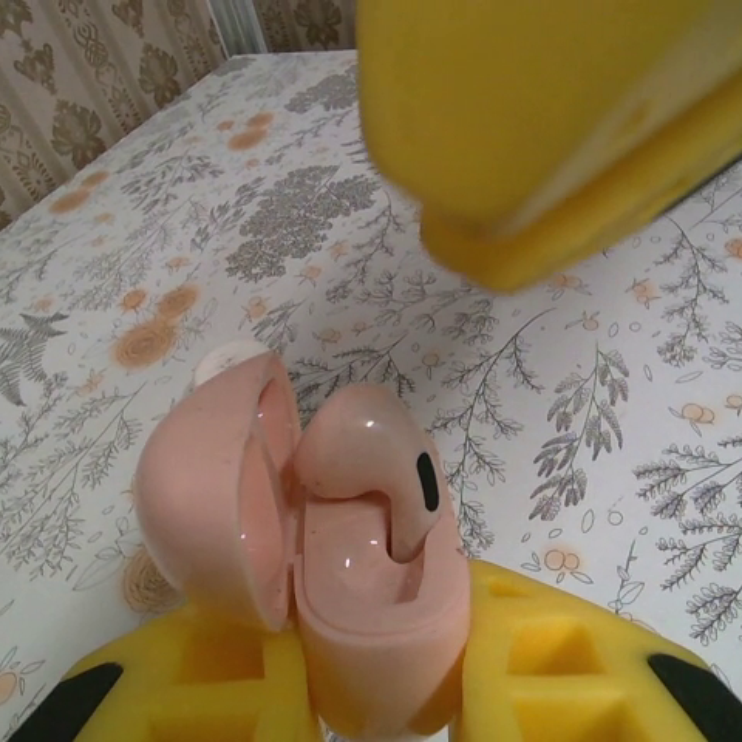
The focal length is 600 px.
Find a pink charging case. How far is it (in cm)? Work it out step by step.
Location: (322, 526)
Opposite edges: (184, 400), (463, 652)
Size in the image = sqrt((463 - 184)^2 + (652 - 400)^2) = 376 px
Actual size: about 4.3 cm
Distance from the camera = focal length * actual size / size in the image = 600 * 4.3 / 376 = 6.9 cm
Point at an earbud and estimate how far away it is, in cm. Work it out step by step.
Location: (362, 447)
Opposite edges: (316, 416), (440, 513)
Size in the image = sqrt((440 - 316)^2 + (513 - 416)^2) = 157 px
Actual size: about 2.0 cm
Distance from the camera = focal length * actual size / size in the image = 600 * 2.0 / 157 = 7.6 cm
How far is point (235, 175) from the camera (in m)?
0.543
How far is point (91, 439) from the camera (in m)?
0.349
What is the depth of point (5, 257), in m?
0.528
